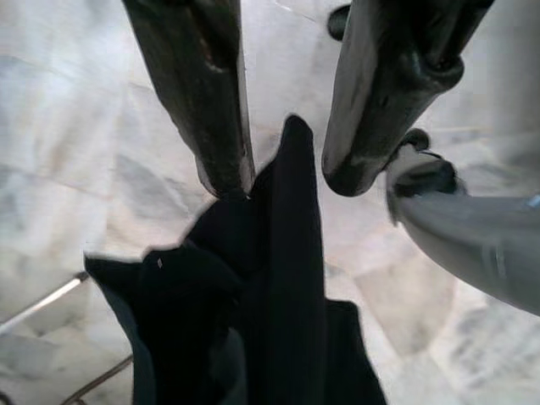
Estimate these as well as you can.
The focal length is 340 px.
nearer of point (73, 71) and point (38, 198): Point (73, 71)
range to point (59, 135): 81.7 centimeters
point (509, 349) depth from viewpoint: 94.5 centimeters
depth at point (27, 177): 86.9 centimeters
